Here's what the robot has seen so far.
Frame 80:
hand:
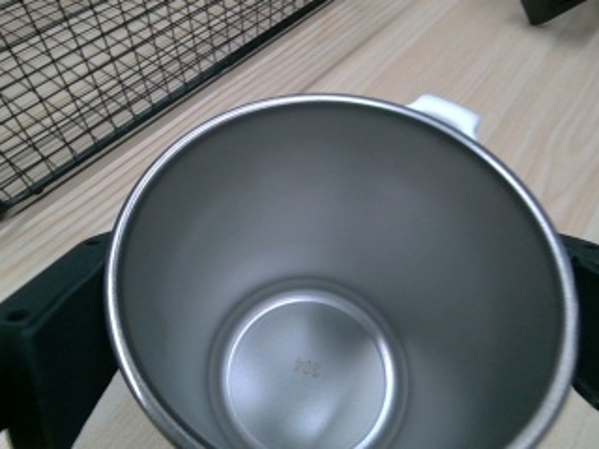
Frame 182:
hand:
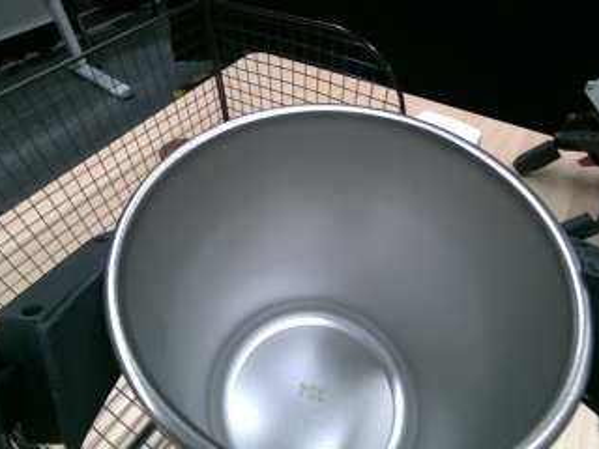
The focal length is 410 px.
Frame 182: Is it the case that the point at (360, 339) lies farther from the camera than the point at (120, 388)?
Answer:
no
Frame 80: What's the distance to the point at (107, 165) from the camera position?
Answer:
The camera is 22.0 centimeters from the point at (107, 165).
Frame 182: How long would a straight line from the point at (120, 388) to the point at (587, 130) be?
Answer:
Somewhere around 46.2 centimeters.
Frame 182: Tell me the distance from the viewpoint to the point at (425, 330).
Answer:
10.4 centimeters, roughly.
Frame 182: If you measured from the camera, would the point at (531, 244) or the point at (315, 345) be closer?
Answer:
The point at (531, 244) is closest.
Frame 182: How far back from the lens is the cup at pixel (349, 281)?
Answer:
11.8 centimeters or so.
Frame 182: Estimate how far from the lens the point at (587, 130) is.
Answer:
The camera is 38.6 centimeters from the point at (587, 130).
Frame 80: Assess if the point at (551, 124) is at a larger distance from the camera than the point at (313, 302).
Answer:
yes
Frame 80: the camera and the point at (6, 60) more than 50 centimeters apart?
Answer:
no
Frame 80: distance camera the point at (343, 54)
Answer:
About 28.5 centimeters.
